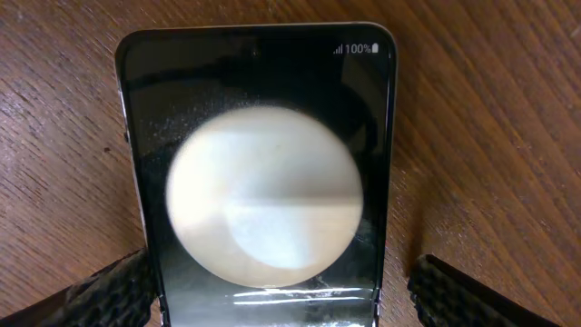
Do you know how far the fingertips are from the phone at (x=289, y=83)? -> 5.8 cm
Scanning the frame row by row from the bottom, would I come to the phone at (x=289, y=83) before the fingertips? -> no
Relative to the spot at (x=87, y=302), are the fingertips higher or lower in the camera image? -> higher
